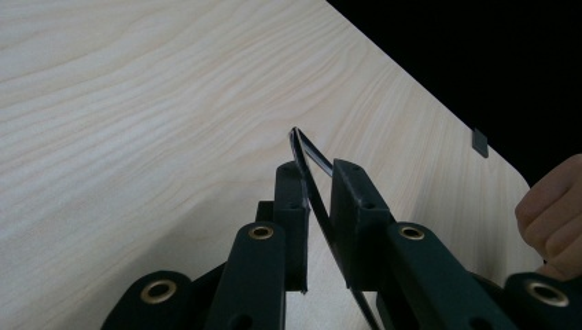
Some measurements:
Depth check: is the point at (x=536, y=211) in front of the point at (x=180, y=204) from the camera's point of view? nope
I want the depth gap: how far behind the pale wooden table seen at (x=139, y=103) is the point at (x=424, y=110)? roughly 168 mm
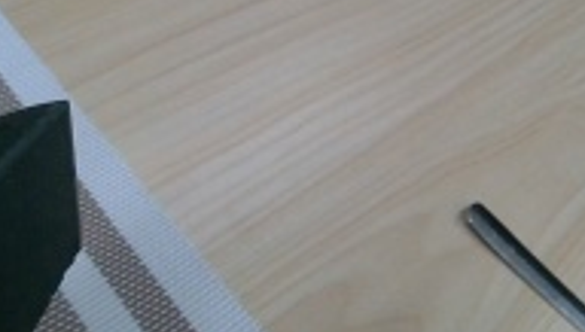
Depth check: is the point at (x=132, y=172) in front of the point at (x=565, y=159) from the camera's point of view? yep
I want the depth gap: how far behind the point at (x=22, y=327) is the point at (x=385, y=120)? roughly 165 mm
